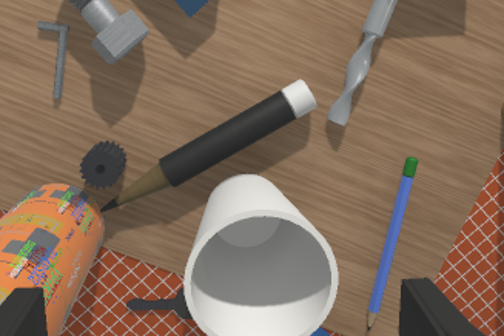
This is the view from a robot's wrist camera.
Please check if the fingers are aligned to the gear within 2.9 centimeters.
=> No.
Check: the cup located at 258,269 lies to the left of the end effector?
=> No.
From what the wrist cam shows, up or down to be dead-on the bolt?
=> up
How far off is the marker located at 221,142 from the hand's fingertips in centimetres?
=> 13.0
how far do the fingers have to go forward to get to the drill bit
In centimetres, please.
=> 14.0
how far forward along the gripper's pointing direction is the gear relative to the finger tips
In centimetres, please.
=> 12.2
